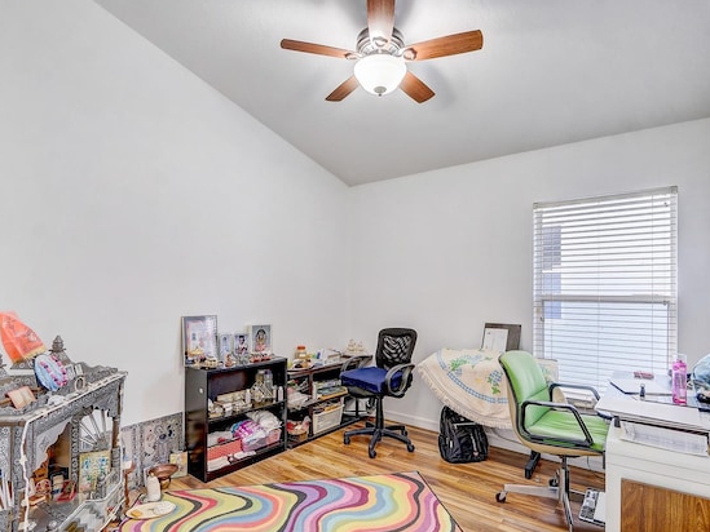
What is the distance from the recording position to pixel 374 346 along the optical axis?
440 centimetres

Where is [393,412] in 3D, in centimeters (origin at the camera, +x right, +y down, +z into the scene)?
(40, 151, 424)

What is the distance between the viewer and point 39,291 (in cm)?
238

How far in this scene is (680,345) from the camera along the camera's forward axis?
2.78 m

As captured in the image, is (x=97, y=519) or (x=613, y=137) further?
(x=613, y=137)

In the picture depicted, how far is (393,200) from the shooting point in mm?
4282

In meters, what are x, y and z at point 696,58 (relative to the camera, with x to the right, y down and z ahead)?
(1.89, -1.15, 2.26)

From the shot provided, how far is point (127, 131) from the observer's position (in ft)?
9.22

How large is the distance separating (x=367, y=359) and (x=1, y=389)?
3063mm

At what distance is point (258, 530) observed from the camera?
2.35 metres

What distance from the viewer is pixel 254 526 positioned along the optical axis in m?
2.38

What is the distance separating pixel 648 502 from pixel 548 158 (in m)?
2.55

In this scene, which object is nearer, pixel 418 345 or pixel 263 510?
pixel 263 510

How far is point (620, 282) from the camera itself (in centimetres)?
301

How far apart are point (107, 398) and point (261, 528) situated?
3.70 feet

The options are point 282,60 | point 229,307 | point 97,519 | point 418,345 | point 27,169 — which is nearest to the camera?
point 97,519

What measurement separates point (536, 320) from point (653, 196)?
4.02 feet

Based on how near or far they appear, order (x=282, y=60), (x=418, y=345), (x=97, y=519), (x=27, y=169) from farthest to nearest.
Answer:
1. (x=418, y=345)
2. (x=282, y=60)
3. (x=27, y=169)
4. (x=97, y=519)

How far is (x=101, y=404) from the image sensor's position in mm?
2154

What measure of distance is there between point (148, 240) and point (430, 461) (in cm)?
270

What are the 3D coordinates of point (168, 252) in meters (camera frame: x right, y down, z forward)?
(-1.37, -0.10, 3.02)

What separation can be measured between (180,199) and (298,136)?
1.27 m

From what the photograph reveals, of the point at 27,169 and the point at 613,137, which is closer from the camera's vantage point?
the point at 27,169
